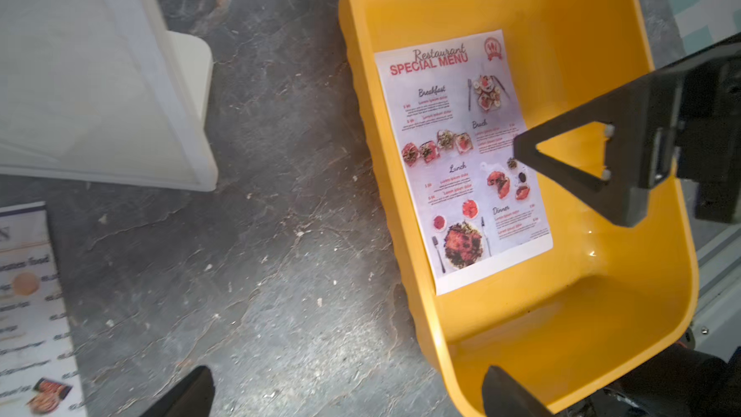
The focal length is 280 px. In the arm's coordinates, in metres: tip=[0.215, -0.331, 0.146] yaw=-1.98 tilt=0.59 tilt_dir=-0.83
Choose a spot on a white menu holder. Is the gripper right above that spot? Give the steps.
White menu holder: at (76, 88)
Where the gripper would land: (300, 302)
Gap right in the picture ≈ -0.104 m
Gap up in the picture ≈ 0.103 m
Picture right, in the arm's axes = (cos(yaw), sin(yaw)) = (cos(-1.98), sin(-1.98)) = (-0.398, -0.917)
Picture up, in the arm's axes = (-sin(yaw), cos(yaw)) = (0.917, -0.398)
Move = gap right × picture right + gap up × picture up = -0.104 × (-0.398, -0.917) + 0.103 × (0.917, -0.398) = (0.136, 0.054) m
New position = tip + move = (0.215, -0.331) + (0.136, 0.054) = (0.351, -0.277) m
Distance to move = √(0.136² + 0.054²) = 0.146 m
Lined up (within 0.02 m)? 0.146 ≥ 0.02, so no
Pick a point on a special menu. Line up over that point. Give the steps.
Special menu: at (447, 84)
Where the gripper would land: (300, 302)
Gap right in the picture ≈ 0.134 m
Gap up in the picture ≈ 0.182 m
Picture right, in the arm's axes = (cos(yaw), sin(yaw)) = (cos(-1.98), sin(-1.98)) = (-0.398, -0.917)
Picture up, in the arm's axes = (-sin(yaw), cos(yaw)) = (0.917, -0.398)
Move = gap right × picture right + gap up × picture up = 0.134 × (-0.398, -0.917) + 0.182 × (0.917, -0.398) = (0.114, -0.195) m
New position = tip + move = (0.215, -0.331) + (0.114, -0.195) = (0.329, -0.526) m
Distance to move = √(0.114² + (-0.195)²) = 0.226 m
Lined up already (within 0.02 m)? 0.226 ≥ 0.02, so no
